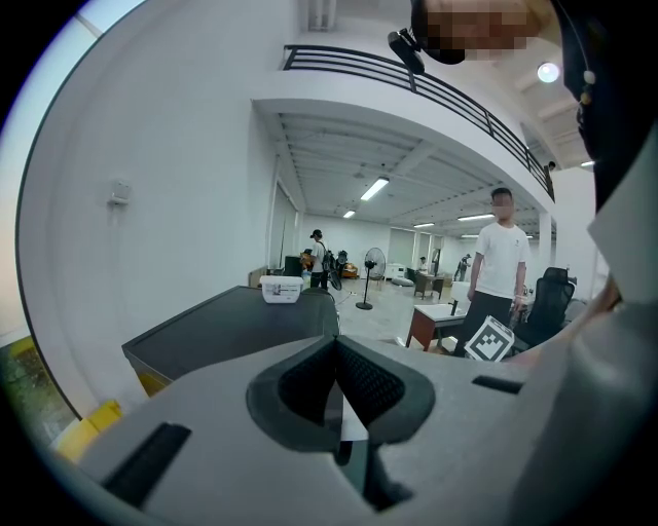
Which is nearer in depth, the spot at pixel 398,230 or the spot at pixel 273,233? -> Closer: the spot at pixel 273,233
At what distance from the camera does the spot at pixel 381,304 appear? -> 3.50 metres or so.
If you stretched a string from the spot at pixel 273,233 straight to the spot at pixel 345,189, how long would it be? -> approx 2.05 metres
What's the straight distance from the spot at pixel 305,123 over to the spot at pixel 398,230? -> I get 4.11 metres.
